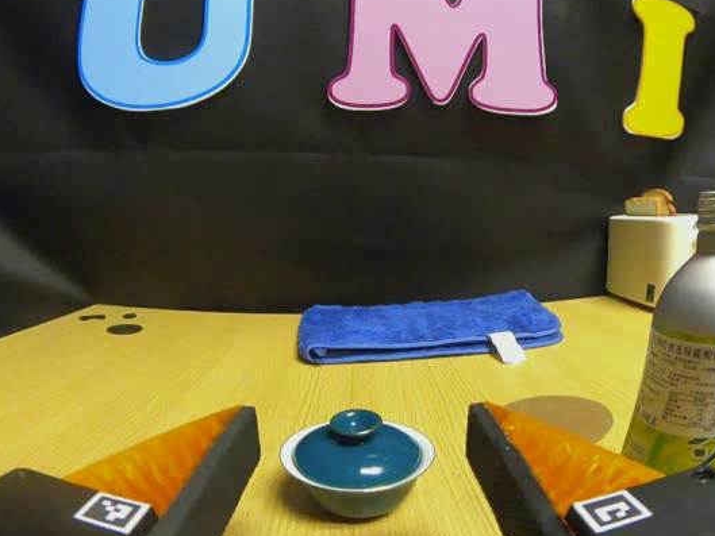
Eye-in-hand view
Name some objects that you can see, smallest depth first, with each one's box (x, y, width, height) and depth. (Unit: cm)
1. teal lidded bowl: [280, 409, 155, 109]; 18.0 cm
2. round brown coaster: [507, 396, 107, 45]; 27.2 cm
3. blue towel: [297, 290, 265, 75]; 52.5 cm

